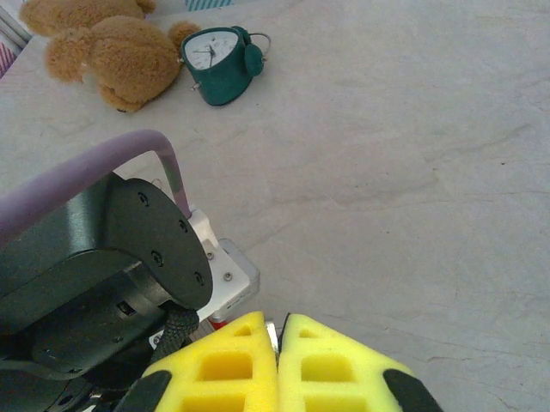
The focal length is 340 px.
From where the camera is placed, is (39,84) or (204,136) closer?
(204,136)

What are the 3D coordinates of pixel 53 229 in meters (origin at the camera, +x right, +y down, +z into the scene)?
(-0.061, 0.006, 0.094)

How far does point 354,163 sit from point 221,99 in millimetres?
190

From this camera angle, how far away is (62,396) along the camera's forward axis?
148 mm

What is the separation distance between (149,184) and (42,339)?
0.066 m

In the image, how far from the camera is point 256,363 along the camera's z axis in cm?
6.7

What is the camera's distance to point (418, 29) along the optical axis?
0.393 meters

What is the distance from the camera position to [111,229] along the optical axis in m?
0.098

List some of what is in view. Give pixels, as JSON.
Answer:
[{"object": "slim silvery-grey metal key", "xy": [272, 328]}]

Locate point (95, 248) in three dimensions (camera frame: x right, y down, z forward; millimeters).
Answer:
(-47, 11, 90)

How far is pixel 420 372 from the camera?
9.45 inches

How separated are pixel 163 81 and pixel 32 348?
1.326 ft

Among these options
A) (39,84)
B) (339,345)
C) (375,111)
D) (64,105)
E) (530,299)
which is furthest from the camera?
(39,84)

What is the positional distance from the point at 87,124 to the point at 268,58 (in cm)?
28.8

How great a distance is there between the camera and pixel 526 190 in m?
0.275

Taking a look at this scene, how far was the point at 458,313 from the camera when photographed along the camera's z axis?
0.819 ft

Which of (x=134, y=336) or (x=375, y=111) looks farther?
(x=375, y=111)

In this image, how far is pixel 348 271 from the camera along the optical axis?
0.946 ft
